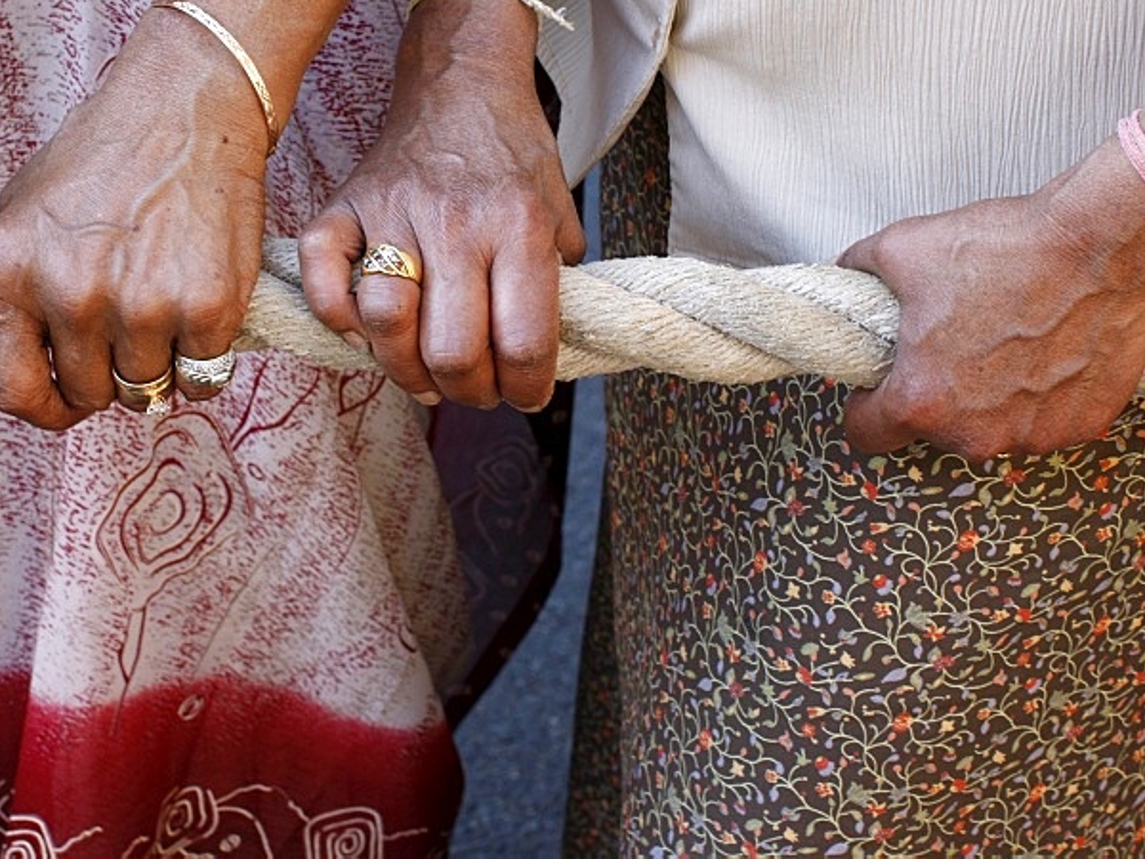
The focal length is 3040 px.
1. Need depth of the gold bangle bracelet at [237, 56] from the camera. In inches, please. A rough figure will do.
approximately 40 inches
